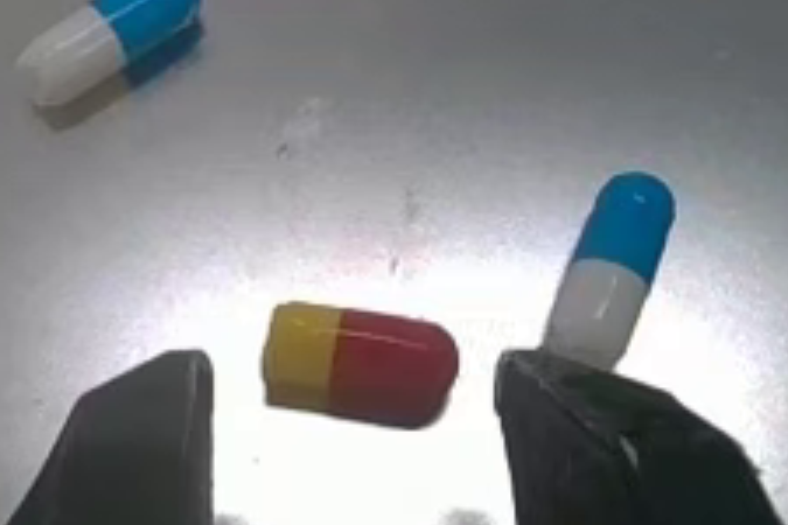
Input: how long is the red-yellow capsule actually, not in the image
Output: Roughly 16 mm
